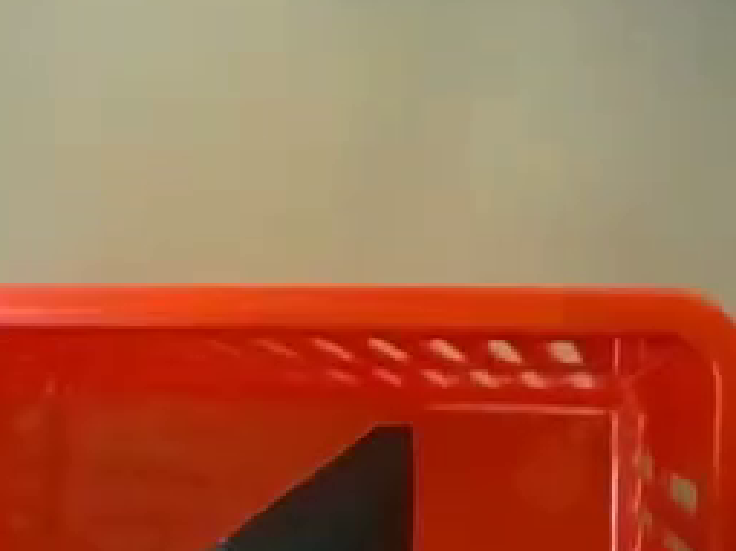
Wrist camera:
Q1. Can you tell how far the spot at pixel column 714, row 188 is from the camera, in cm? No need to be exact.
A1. roughly 14 cm

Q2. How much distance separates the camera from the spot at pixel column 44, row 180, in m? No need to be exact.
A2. roughly 0.18 m

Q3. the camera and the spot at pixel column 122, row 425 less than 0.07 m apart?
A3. no

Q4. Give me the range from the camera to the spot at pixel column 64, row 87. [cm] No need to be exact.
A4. roughly 18 cm

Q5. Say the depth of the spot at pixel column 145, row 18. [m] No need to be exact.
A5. roughly 0.18 m

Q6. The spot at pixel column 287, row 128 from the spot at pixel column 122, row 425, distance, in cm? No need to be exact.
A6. roughly 6 cm

